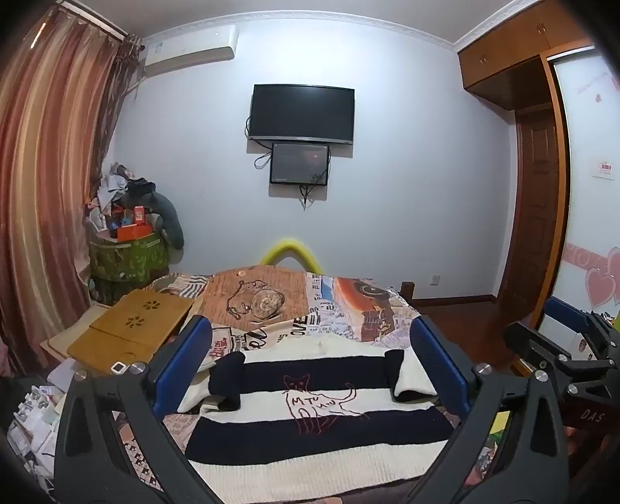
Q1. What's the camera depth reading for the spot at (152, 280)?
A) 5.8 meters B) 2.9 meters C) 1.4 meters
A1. C) 1.4 meters

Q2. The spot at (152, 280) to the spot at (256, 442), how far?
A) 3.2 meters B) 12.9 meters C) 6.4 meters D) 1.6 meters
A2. D) 1.6 meters

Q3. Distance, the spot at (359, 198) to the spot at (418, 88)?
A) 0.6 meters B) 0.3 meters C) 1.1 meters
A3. C) 1.1 meters

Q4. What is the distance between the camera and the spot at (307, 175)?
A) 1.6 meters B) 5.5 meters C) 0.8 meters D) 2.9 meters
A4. A) 1.6 meters

